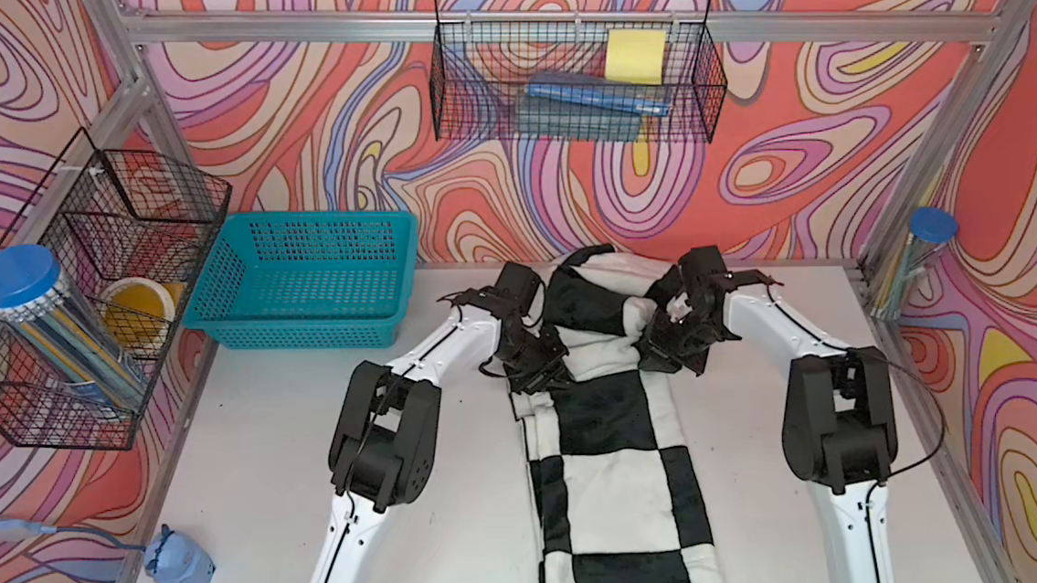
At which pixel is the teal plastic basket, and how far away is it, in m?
(285, 280), 1.209 m
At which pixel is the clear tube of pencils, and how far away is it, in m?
(930, 229), 1.054 m
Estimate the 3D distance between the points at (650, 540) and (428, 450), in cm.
38.6
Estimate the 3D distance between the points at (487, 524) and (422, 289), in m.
0.514
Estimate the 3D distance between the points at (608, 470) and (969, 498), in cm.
54.2
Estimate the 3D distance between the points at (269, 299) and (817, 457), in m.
0.915
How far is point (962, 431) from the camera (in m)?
1.023
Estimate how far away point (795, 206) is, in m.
1.167
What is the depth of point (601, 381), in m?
1.048
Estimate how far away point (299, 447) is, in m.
0.675
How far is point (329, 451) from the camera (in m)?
0.676
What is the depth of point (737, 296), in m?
0.807
